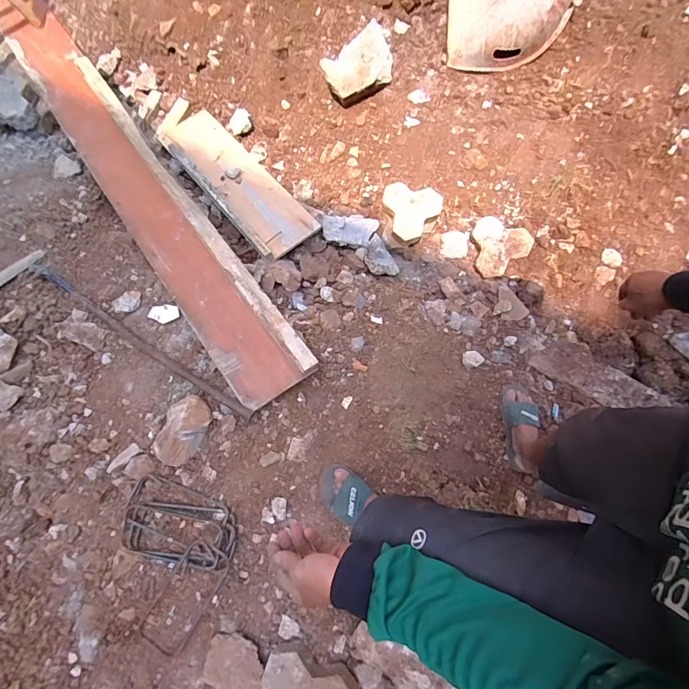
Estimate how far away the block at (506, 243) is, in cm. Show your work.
Opposite edges: (471, 239), (534, 239)
True size: about 21.6 cm
Apparent size = 534 - 471 = 63 px
Focal length: about 390 px
Distance = focal length * true size / apparent size = 390 * 21.6 / 63 = 133.7 cm
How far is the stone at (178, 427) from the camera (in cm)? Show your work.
Opposite edges: (197, 395), (165, 465)
True size: about 19.6 cm
Apparent size = sqrt((197 - 165)^2 + (465 - 395)^2) = 77 px
Distance = focal length * true size / apparent size = 390 * 19.6 / 77 = 99.3 cm
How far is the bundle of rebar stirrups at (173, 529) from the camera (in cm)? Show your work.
Opposite edges: (127, 507), (236, 548)
True size: about 28.0 cm
Apparent size = sqrt((236 - 127)^2 + (548 - 507)^2) = 116 px
Distance = focal length * true size / apparent size = 390 * 28.0 / 116 = 94.1 cm
